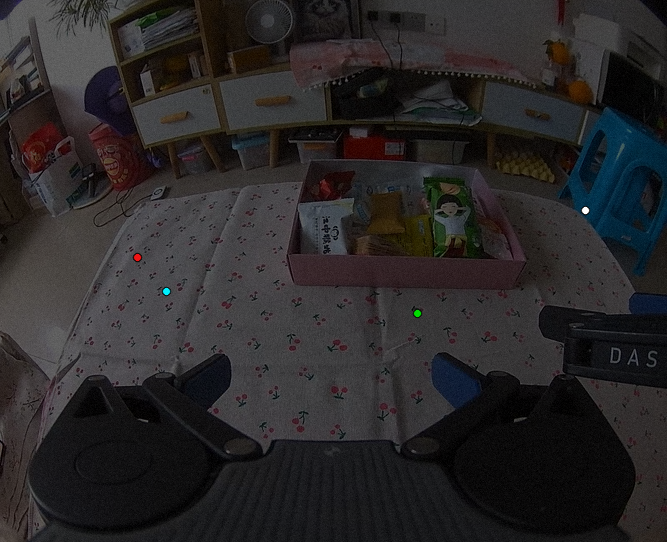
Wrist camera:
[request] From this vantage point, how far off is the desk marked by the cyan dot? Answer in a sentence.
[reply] From where the picture was taken, the desk marked by the cyan dot is about 13.0 inches away.
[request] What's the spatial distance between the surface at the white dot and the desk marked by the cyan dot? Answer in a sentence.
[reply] The direct distance between the surface at the white dot and the desk marked by the cyan dot works out to 43.3 inches.
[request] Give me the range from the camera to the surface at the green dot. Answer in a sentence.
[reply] The camera depth at the surface at the green dot is 11.7 inches.
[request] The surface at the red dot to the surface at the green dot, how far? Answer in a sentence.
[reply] The direct distance between the surface at the red dot and the surface at the green dot works out to 14.6 inches.
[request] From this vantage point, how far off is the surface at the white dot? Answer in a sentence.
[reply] The surface at the white dot appears at a camera distance of 28.1 inches.
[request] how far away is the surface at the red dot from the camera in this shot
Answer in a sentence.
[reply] Seen from the camera, the surface at the red dot lies at a depth of 14.7 inches.
